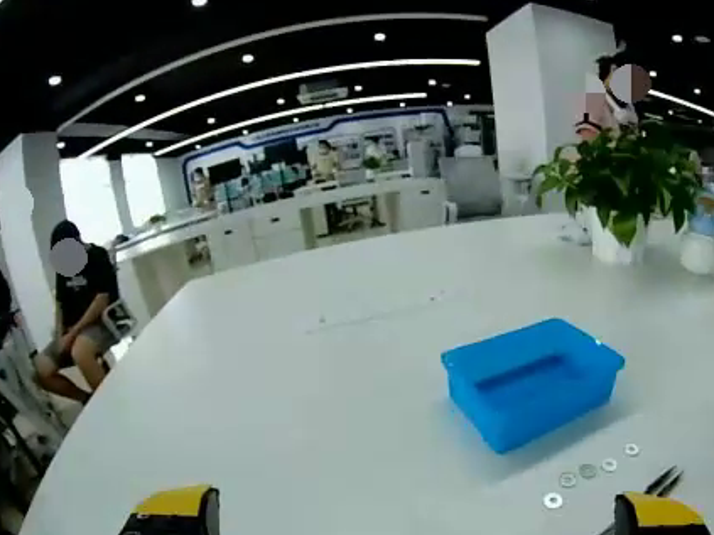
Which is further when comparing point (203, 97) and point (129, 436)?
point (203, 97)

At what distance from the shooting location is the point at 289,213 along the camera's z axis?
259.1 centimetres

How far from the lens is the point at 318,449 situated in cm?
33.2

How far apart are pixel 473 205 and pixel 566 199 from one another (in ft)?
5.948

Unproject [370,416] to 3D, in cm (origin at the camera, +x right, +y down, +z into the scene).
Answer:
(1.2, 16.3, 36.9)

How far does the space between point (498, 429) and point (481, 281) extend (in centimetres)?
44.1

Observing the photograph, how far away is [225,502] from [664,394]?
0.493 metres

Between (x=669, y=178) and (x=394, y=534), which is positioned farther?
(x=669, y=178)

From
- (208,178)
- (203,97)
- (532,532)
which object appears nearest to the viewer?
(532,532)

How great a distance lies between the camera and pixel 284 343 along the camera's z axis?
1.881 feet

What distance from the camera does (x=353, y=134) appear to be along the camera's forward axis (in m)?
5.629

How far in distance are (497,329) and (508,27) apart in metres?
3.426

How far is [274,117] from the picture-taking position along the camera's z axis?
550.6 centimetres

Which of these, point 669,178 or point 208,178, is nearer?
point 669,178

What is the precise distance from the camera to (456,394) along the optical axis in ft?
1.118

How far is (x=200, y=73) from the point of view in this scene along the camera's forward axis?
3.560 m

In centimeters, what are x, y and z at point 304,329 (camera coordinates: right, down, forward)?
(-9.2, 10.6, 61.0)

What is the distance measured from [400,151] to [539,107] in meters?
3.256

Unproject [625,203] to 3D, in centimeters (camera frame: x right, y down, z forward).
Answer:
(52.6, -15.3, 56.2)

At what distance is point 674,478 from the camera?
6.88 inches

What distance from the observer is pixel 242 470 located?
319 millimetres

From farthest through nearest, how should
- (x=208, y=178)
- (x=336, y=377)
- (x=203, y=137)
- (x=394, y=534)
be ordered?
1. (x=203, y=137)
2. (x=208, y=178)
3. (x=336, y=377)
4. (x=394, y=534)

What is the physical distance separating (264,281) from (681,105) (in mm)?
6295
